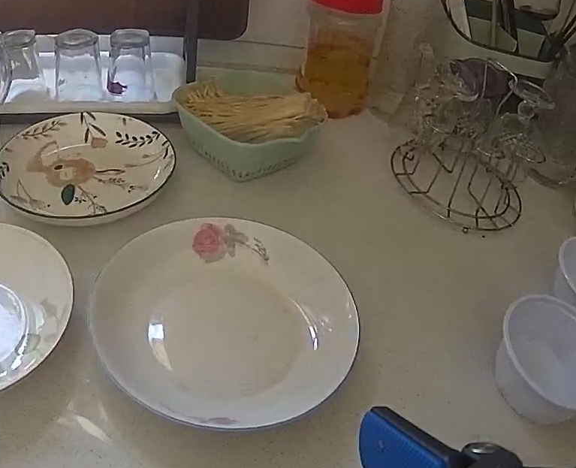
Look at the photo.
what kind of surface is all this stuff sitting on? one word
Countertop
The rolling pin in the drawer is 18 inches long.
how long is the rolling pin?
18 inches
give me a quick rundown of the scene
Several patterned plates sit on a light counter, with a green basket of pale, thin strips and a red-lidded jar of amber contents behind them. Upside-down glasses stand on a white tray at the back left, and a wire rack with glassware is at the back right. There are white plastic tubs at the right edge and a blue and black object at the bottom.
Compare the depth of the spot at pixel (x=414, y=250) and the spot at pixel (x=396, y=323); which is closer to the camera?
The spot at pixel (x=396, y=323) is the nearer one.
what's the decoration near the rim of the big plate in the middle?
a pink rose with leaves
